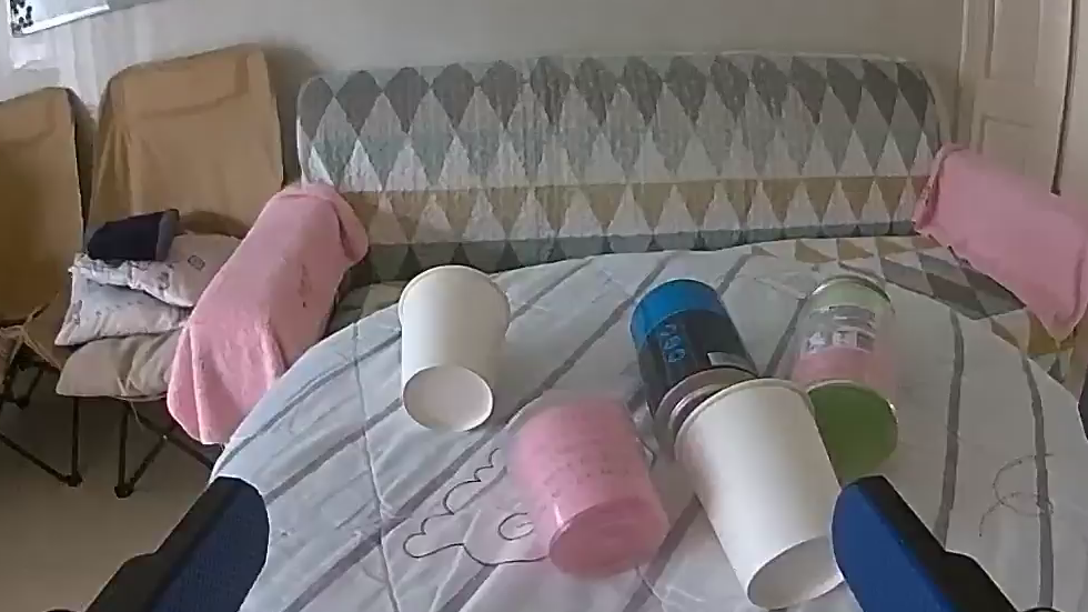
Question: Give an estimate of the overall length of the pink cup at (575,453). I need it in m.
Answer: I'd say 0.083 m.

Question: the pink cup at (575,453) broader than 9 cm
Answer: Nope.

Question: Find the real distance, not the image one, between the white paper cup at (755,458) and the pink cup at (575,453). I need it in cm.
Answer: About 7.7 cm.

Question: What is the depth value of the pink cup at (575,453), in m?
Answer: It's roughly 0.286 m from the lens.

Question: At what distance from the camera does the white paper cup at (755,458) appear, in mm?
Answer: Roughly 273 mm.

